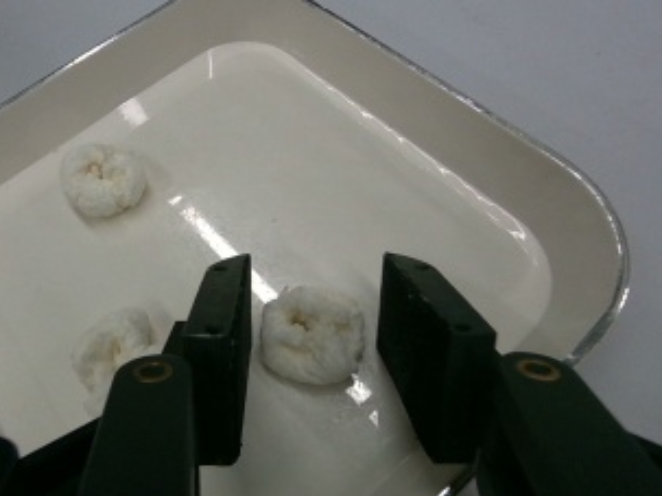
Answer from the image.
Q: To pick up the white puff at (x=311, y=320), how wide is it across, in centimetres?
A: 2.2 cm.
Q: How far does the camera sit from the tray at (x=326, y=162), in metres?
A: 0.137 m.
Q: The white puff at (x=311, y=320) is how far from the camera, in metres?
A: 0.106 m.
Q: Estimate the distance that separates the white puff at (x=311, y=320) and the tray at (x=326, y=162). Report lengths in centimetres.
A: 5.2 cm.
